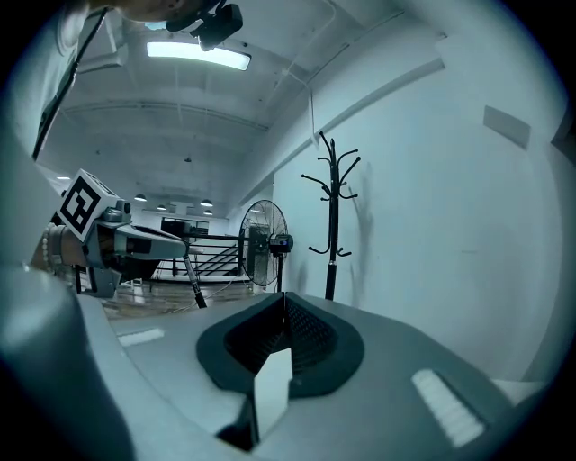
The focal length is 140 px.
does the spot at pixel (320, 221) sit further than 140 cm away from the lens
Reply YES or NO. NO
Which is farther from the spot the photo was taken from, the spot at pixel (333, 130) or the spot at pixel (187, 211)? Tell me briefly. That would be the spot at pixel (187, 211).
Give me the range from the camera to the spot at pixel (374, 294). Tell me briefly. That's 63.7 cm.
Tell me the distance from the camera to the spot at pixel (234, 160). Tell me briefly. Somewhere near 373.6 cm.
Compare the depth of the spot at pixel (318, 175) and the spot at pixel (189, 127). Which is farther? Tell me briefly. Probably the spot at pixel (189, 127).
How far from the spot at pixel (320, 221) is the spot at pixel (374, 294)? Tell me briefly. Roughly 66.1 cm in a straight line.
